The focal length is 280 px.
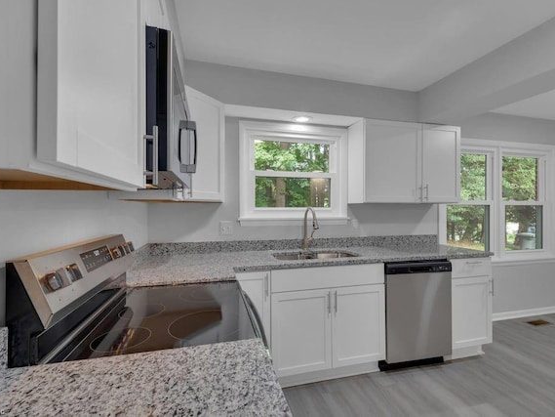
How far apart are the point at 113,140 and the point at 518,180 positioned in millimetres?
4572

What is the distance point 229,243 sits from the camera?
8.26 ft

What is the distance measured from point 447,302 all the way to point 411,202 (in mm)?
921

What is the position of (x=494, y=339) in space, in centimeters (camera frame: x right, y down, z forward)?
(222, 134, 282)

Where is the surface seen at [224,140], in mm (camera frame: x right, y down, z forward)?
(-444, -578, 2379)

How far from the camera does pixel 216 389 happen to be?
0.59 metres

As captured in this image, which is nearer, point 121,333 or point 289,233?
point 121,333

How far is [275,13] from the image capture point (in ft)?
5.70

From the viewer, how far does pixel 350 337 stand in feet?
6.95

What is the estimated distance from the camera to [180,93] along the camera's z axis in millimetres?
1066

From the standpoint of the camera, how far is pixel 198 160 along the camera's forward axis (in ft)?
6.57

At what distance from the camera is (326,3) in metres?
1.65

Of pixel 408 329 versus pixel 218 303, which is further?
pixel 408 329

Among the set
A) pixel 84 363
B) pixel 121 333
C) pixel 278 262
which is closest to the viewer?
pixel 84 363

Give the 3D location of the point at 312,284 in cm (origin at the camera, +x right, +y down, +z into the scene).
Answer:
(26, 56, 205)

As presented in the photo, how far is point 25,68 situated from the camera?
14.4 inches

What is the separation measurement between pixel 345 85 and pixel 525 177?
9.36ft

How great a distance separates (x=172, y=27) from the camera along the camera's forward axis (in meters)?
1.64

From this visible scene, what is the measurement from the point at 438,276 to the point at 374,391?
101 cm

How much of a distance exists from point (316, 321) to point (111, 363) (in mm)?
1583

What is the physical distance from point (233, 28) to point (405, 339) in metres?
2.62

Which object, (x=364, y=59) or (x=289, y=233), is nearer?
(x=364, y=59)

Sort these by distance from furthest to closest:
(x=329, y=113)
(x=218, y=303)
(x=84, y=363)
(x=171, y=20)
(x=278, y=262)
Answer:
(x=329, y=113)
(x=278, y=262)
(x=171, y=20)
(x=218, y=303)
(x=84, y=363)
